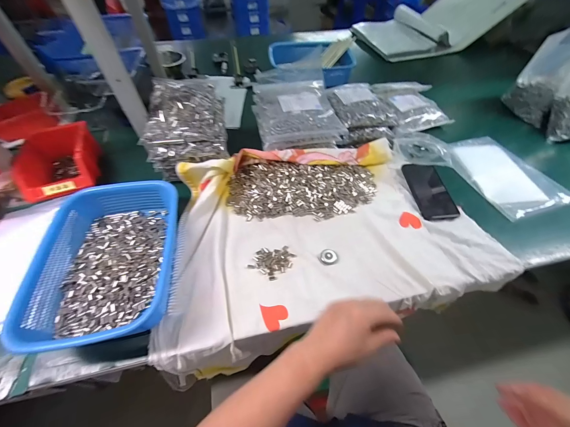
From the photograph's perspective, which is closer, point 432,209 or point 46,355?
point 46,355

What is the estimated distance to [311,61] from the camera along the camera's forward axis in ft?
2.127

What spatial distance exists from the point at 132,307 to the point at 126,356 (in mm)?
130

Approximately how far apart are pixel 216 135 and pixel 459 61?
3.843 feet

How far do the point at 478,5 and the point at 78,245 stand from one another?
66.26 inches

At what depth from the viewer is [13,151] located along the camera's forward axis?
0.541 m

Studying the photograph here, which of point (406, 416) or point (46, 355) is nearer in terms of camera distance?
point (46, 355)

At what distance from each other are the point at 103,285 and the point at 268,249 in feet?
0.937

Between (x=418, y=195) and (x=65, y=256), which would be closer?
(x=65, y=256)

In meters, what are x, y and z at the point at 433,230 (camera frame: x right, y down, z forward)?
(0.308, 0.036, 0.514)

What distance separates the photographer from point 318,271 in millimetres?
458

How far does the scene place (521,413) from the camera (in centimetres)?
39.0

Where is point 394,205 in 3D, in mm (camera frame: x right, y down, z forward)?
(244, -17, 552)

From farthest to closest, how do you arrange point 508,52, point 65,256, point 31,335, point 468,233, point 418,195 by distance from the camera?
point 508,52
point 418,195
point 468,233
point 65,256
point 31,335

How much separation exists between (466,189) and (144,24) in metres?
0.910

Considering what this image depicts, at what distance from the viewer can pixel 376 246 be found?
49.2 cm

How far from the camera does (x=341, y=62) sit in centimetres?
91.4

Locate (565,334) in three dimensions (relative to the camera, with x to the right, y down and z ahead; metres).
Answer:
(1.275, 0.550, 1.127)

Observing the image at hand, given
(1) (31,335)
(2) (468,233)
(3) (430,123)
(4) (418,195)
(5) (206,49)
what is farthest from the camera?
(5) (206,49)

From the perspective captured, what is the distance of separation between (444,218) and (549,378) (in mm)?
1336

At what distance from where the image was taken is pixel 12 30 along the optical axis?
1.986ft

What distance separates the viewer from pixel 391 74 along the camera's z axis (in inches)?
42.99

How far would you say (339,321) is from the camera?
1.005ft
